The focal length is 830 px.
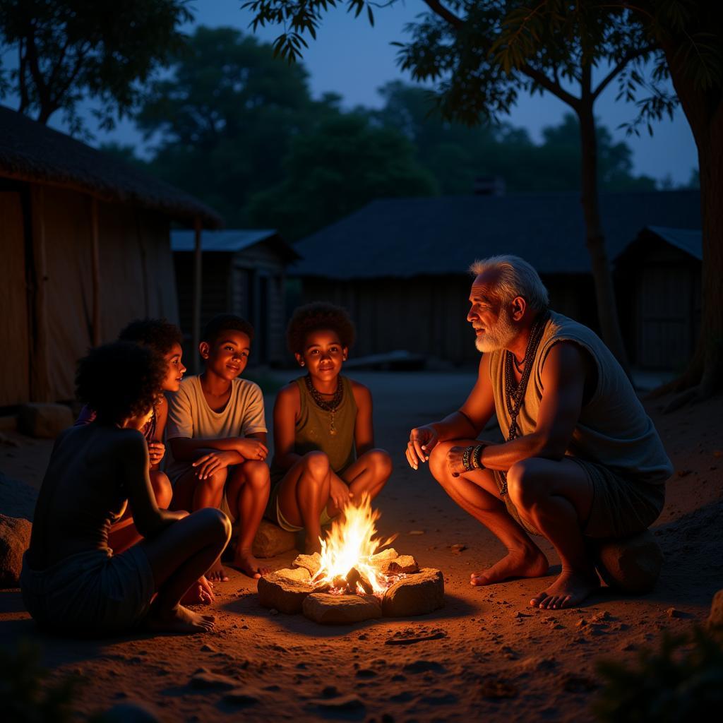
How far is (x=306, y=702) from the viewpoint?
2715 millimetres

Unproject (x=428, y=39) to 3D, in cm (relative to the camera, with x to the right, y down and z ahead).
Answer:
(85, -406, 1047)

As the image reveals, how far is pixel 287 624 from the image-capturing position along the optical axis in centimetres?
368

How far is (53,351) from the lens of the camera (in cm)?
1010

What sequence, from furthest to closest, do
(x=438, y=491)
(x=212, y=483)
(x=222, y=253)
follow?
(x=222, y=253)
(x=438, y=491)
(x=212, y=483)

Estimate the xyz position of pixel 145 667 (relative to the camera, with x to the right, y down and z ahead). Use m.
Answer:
(-0.76, 1.07, 2.91)

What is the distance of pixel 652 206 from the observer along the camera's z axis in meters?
24.5

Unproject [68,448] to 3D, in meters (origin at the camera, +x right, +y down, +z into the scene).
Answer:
(-1.13, 0.34, 3.21)

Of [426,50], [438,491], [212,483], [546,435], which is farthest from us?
[426,50]

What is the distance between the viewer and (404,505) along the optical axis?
6.40 meters

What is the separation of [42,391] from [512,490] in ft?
24.0

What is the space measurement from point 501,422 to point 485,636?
129cm

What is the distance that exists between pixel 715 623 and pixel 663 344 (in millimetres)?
19379

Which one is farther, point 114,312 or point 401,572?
point 114,312

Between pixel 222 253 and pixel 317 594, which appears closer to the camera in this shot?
pixel 317 594

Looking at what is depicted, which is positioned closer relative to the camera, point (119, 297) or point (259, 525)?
point (259, 525)

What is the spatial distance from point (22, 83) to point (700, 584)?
586 inches

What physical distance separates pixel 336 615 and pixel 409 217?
955 inches

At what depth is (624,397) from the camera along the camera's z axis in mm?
3898

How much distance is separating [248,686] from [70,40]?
46.3 feet

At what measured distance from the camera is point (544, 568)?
4.27 m

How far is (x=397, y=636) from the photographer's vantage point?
11.3ft

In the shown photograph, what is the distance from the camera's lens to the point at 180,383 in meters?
4.77
